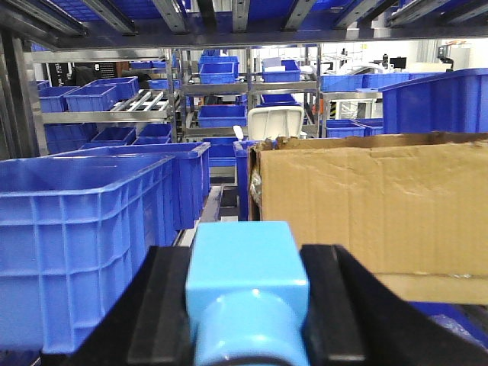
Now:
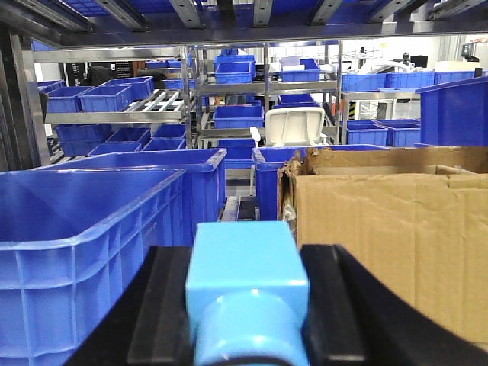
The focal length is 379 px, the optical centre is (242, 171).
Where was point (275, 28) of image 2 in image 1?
[252, 33]
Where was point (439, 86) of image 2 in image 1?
[396, 85]
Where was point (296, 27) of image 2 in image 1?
[271, 32]
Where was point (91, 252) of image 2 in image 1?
[109, 201]
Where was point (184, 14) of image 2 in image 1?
[171, 21]
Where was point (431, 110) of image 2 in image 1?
[390, 108]
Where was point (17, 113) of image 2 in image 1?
[19, 109]
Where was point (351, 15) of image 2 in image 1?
[319, 22]
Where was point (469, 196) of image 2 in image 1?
[385, 163]
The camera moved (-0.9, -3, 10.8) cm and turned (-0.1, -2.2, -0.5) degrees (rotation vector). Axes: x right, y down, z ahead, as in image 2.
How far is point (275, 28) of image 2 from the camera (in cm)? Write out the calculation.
Match in image 1: (252, 33)
Lens distortion: small
Corrected for the turn = (252, 33) rotated by (0.1, 2.2, 0.5) degrees = (268, 32)
Shift in x = 268 - 275 = -7 px, too small to triangulate
Estimated depth ≈ 96.2 cm
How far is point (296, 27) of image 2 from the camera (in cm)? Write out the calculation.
Match in image 1: (271, 32)
Lens distortion: small
Corrected for the turn = (271, 32) rotated by (0.1, 2.2, 0.5) degrees = (287, 31)
Shift in x = 287 - 296 = -9 px, too small to triangulate
Estimated depth ≈ 95.6 cm
